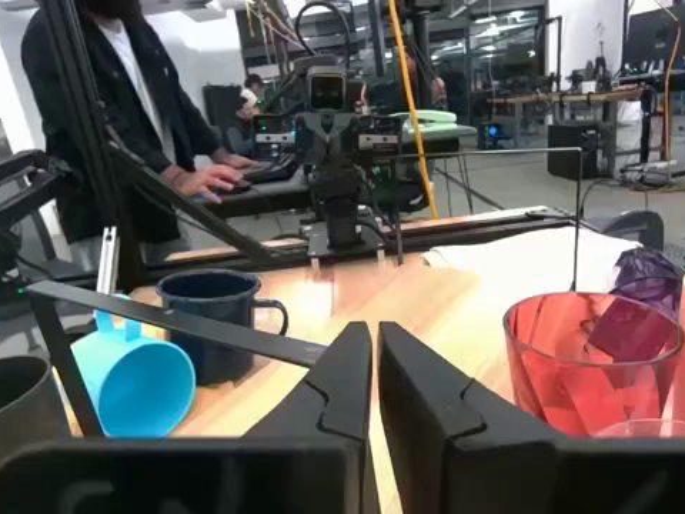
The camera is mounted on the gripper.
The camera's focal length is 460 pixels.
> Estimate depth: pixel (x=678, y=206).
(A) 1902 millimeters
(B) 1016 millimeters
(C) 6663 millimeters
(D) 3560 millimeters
D
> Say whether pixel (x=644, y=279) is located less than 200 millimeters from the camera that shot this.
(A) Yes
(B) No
B
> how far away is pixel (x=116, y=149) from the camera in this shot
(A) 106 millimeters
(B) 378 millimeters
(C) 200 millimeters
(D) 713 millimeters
D
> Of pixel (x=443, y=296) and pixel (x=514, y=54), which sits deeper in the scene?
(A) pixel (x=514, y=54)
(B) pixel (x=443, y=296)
A
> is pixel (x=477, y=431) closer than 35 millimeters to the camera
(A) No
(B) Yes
A
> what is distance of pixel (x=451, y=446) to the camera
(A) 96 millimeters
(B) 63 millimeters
B
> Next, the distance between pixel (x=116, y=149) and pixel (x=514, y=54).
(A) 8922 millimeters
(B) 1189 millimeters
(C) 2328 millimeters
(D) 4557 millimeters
D
